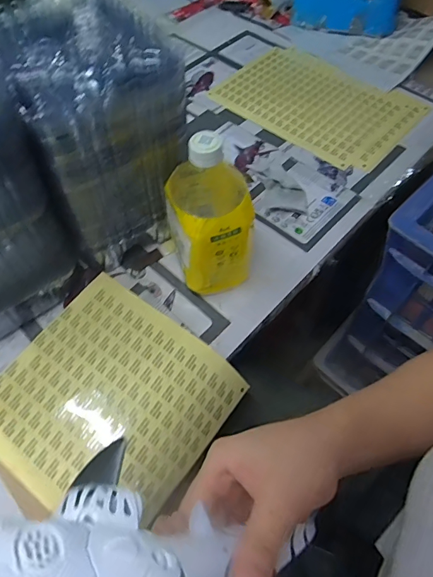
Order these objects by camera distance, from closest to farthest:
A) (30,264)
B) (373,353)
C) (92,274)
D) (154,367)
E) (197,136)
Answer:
(197,136), (30,264), (154,367), (92,274), (373,353)

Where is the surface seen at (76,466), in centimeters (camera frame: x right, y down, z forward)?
(-13.3, 16.5, 41.1)

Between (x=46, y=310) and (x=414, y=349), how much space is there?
18.96 inches

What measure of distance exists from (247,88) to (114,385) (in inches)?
22.05

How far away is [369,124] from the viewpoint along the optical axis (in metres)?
0.680

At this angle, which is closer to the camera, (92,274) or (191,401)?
(191,401)

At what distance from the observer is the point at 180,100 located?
1.235ft

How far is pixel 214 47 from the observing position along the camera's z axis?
2.580 ft

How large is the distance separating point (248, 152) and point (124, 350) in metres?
0.366

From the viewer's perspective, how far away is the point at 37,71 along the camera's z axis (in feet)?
1.181

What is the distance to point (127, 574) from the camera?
0.195 meters

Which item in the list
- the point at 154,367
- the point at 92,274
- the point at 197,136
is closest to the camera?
the point at 197,136

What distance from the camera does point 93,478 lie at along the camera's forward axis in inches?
9.73

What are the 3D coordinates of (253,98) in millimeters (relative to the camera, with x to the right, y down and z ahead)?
(64, -336, 712)

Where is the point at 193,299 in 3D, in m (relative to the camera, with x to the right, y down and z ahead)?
(-0.029, 0.011, 0.513)

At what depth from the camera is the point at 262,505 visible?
271 mm

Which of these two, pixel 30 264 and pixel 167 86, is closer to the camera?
pixel 167 86

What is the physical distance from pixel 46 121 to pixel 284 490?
1.070 feet

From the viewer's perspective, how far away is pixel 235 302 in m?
0.518

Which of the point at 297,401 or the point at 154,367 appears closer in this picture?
the point at 154,367

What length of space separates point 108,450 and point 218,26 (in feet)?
2.781

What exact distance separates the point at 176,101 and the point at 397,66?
575 mm

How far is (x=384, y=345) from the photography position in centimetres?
65.9
